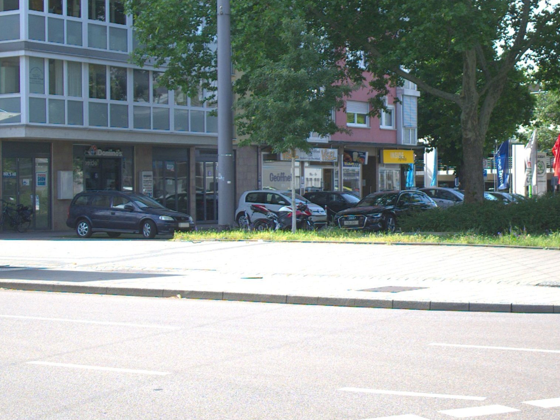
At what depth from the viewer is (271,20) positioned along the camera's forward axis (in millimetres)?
36746

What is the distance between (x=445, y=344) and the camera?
1194 centimetres

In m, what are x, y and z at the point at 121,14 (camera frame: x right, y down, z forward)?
(-5.70, -6.96, 45.48)

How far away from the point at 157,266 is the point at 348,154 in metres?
37.5

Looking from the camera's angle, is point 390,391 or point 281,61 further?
point 281,61

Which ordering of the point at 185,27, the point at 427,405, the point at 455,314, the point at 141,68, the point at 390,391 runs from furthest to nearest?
the point at 141,68 > the point at 185,27 > the point at 455,314 > the point at 390,391 > the point at 427,405

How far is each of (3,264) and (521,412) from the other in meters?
18.1

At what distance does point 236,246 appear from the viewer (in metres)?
29.5

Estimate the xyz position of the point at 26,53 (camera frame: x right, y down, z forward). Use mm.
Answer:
(-8493, -5214, 42304)

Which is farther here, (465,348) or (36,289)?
(36,289)

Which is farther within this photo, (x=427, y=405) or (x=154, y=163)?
(x=154, y=163)

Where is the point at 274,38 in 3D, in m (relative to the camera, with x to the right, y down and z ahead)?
(-0.16, -4.89, 36.21)

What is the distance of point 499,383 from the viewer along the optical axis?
30.6 ft

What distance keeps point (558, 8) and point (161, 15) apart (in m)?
16.6

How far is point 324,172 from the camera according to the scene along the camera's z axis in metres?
64.9

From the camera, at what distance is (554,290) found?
18.6 m

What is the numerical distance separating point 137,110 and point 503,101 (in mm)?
13273

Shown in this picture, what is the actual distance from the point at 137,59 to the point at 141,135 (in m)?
2.77

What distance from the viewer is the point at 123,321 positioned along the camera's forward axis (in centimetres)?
1440

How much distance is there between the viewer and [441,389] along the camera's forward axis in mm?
9149

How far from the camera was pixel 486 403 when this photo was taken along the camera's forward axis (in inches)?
338

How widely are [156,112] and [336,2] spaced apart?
33.1 feet

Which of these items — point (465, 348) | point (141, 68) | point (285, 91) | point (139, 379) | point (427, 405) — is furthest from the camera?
point (141, 68)
